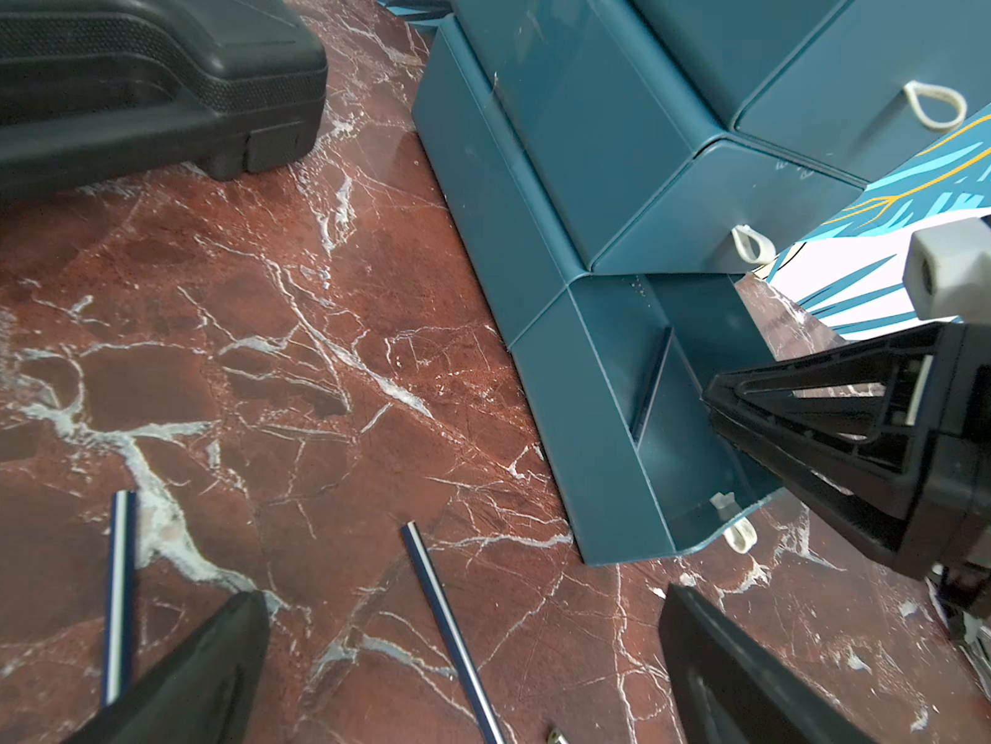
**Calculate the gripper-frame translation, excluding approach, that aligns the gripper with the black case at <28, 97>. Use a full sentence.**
To face the black case head-on, the hand should translate 0.176 metres to the left and 0.104 metres up.

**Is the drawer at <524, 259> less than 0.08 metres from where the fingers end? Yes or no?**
No

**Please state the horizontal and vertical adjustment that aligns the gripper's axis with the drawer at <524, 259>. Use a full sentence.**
The sideways and vertical offset from the gripper's axis to the drawer at <524, 259> is 0.034 metres to the right and 0.034 metres up.

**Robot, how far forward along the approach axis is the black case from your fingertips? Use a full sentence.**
Only counting the approach direction, the black case is forward of the fingertip plane by 0.134 metres.

